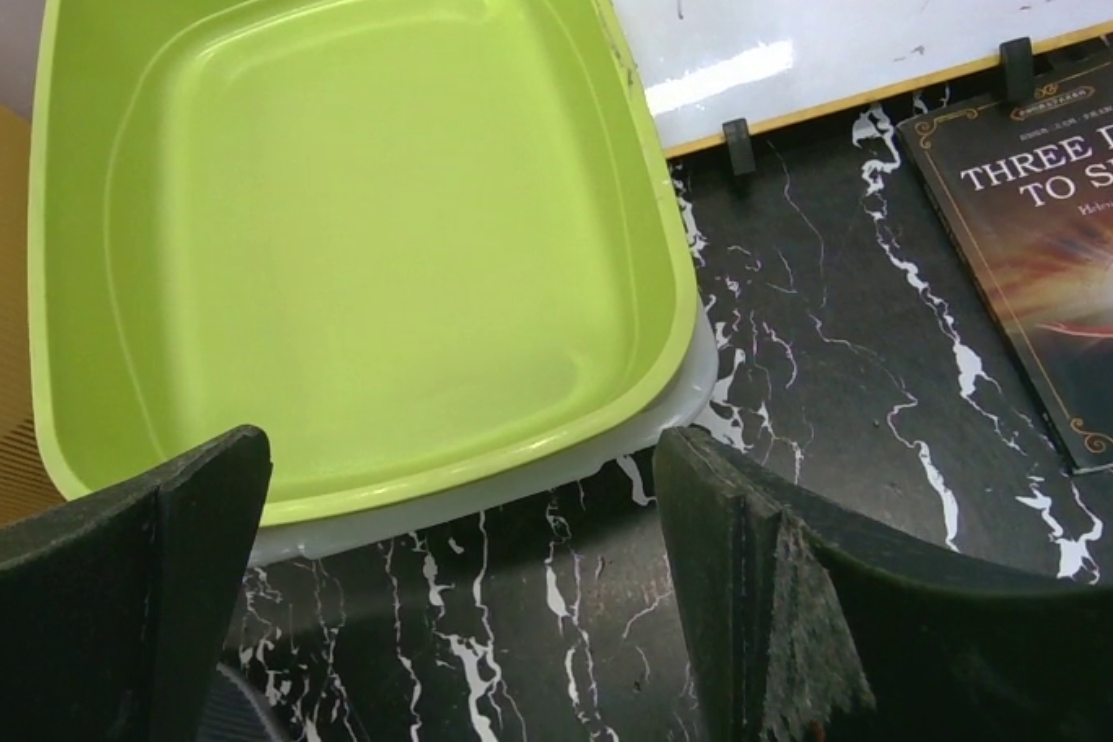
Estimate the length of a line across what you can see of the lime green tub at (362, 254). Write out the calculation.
True size ≈ 28.8 cm
Edge pixels: (30, 243), (684, 243)
Size in the image = 684 − 30 = 654 px
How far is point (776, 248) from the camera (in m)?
0.41
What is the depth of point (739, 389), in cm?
38.8
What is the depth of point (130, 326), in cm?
35.5
